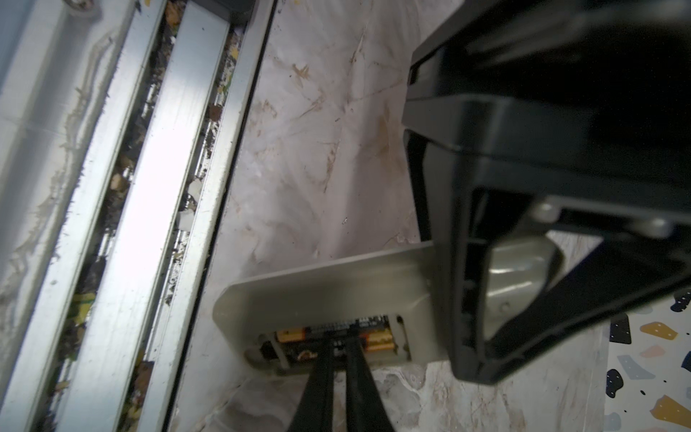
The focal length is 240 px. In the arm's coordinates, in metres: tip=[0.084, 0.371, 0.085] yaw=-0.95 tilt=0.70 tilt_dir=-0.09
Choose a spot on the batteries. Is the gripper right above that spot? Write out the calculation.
Batteries: at (376, 342)
Going straight down, the gripper lands at: (283, 301)
Error right in the picture ≈ 0.012 m
Error up in the picture ≈ 0.003 m
Picture right, in the arm's axes = (cos(yaw), sin(yaw)) = (cos(-0.95), sin(-0.95)) = (0.582, -0.813)
Picture up, in the arm's axes = (-sin(yaw), cos(yaw)) = (0.813, 0.582)
Move = error right × picture right + error up × picture up = 0.012 × (0.582, -0.813) + 0.003 × (0.813, 0.582) = (0.009, -0.008) m
Target = tip + move = (0.084, 0.371) + (0.009, -0.008) = (0.093, 0.363) m
Distance to move = √(0.009² + (-0.008)²) = 0.012 m
Lined up (within 0.02 m)? 0.012 < 0.02, so yes
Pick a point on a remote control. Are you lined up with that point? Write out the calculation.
Remote control: at (328, 288)
Going straight down, the gripper lands at: (283, 301)
Error right in the picture ≈ -0.006 m, ignoring height (the point only appears right of the landing spot because of the viewpoint)
Error up in the picture ≈ 0.024 m
Picture right, in the arm's axes = (cos(yaw), sin(yaw)) = (cos(-0.95), sin(-0.95)) = (0.582, -0.813)
Picture up, in the arm's axes = (-sin(yaw), cos(yaw)) = (0.813, 0.582)
Move = error right × picture right + error up × picture up = -0.006 × (0.582, -0.813) + 0.024 × (0.813, 0.582) = (0.016, 0.019) m
Target = tip + move = (0.084, 0.371) + (0.016, 0.019) = (0.100, 0.390) m
Distance to move = √(0.016² + 0.019²) = 0.025 m
Lined up (within 0.02 m)? 0.025 ≥ 0.02, so no
